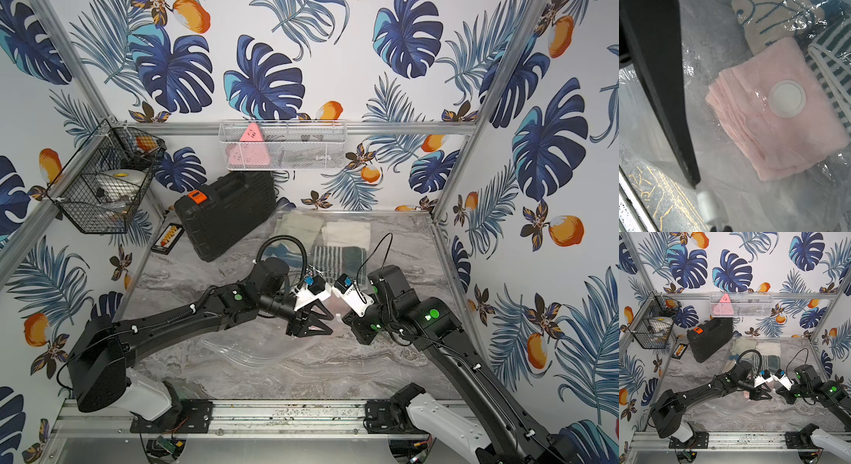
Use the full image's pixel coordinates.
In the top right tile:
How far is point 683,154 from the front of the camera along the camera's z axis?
0.09 metres

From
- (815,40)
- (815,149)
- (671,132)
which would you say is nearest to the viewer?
(671,132)

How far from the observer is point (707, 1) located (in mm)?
381

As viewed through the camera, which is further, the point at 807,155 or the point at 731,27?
the point at 731,27

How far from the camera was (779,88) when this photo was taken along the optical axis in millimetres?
297

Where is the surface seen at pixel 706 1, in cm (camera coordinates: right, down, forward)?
(-5.7, -20.5, 38.1)

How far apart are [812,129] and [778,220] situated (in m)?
0.14

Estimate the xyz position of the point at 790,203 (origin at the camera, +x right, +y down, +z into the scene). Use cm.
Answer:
(8.4, 12.6, 29.0)

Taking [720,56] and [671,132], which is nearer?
[671,132]

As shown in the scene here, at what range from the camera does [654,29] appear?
7.0 cm

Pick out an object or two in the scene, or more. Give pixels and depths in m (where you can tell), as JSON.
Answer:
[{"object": "round white valve", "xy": [787, 99], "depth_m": 0.295}, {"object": "pink towel", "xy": [777, 127], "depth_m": 0.295}, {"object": "vacuum bag", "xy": [782, 213], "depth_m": 0.287}, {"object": "small white clip", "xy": [707, 207]}]

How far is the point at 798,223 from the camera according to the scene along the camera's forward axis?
0.931 ft

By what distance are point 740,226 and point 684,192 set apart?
0.332ft

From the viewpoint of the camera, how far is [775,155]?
0.955 feet

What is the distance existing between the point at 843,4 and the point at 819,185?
279mm

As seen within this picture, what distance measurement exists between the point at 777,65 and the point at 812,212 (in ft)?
0.71

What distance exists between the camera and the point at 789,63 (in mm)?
301

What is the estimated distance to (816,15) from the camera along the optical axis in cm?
34.0
